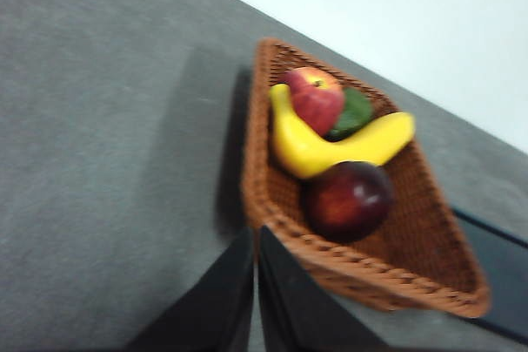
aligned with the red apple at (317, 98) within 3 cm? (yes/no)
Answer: no
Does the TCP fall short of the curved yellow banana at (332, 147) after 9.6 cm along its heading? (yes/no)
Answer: yes
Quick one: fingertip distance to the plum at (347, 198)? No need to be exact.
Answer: 19 cm, roughly.
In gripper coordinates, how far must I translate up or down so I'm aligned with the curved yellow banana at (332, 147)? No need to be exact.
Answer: It's 5 cm down.
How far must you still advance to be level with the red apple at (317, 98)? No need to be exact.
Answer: 24 cm more.
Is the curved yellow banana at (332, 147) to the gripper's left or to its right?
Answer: Right for the curved yellow banana at (332, 147).
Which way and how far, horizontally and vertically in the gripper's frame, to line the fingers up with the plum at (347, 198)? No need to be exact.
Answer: It's 7 cm right and 7 cm down.
